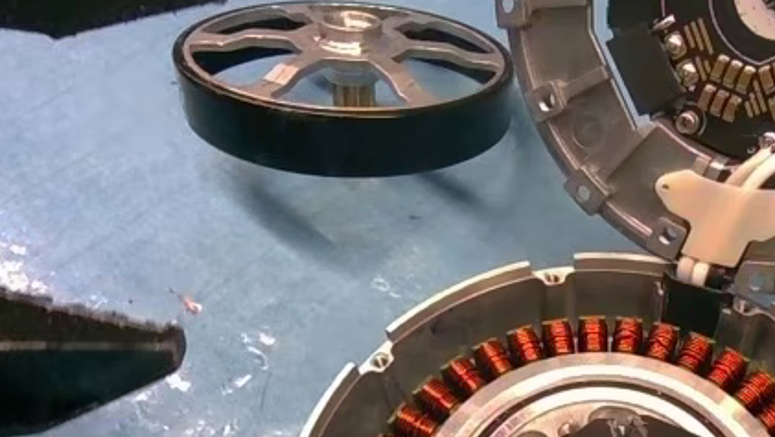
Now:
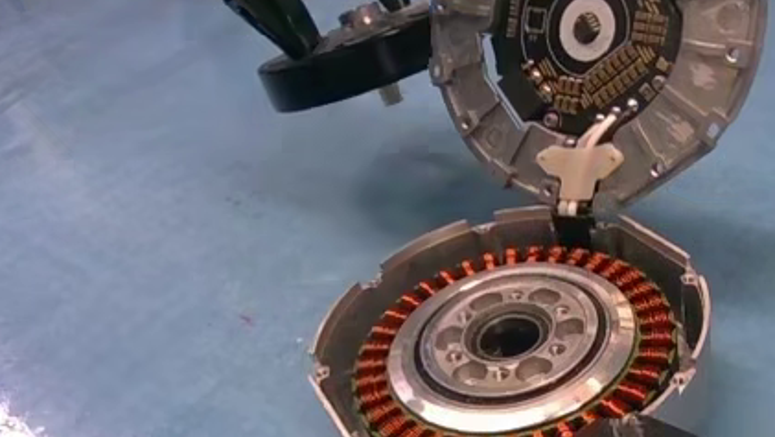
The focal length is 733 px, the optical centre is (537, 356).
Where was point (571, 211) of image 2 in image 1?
[698, 277]
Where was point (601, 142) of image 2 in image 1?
[771, 184]
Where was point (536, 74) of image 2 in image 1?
[676, 42]
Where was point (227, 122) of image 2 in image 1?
out of view
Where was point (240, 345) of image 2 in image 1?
hidden
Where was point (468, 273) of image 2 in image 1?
[528, 358]
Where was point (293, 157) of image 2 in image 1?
hidden
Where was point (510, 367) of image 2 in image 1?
out of view
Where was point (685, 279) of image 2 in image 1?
out of view
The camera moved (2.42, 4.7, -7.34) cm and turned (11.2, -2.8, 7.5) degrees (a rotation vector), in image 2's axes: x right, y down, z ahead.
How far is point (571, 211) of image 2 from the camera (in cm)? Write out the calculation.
In image 1: (698, 277)
Lens distortion: small
With the camera's turn undone = (698, 277) rotated by (-11.2, 2.8, -7.5) degrees = (733, 397)
Parallax in y = 397 - 211 = 186 px
Pixels from centre = 397 - 356 = 41 px
Depth = (focal length × move down - pixels from centre × move ahead) / parallax = (733 × 4.7 - 41 × (-7.34)) / 186 = (3445.1 - (-300.94)) / 186 = 3746.04 / 186 = 20.1 cm
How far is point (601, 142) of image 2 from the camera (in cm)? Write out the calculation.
In image 1: (771, 184)
Lens distortion: small
With the camera's turn undone = (771, 184) rotated by (-11.2, 2.8, -7.5) degrees = (788, 298)
Parallax in x = 788 - 601 = 187 px
Pixels from centre = 788 - 537 = 251 px
Depth = (focal length × move right - pixels from centre × move ahead) / parallax = (733 × 2.42 - 251 × (-7.34)) / 187 = (1773.86 - (-1842.34)) / 187 = 3616.2 / 187 = 19.3 cm
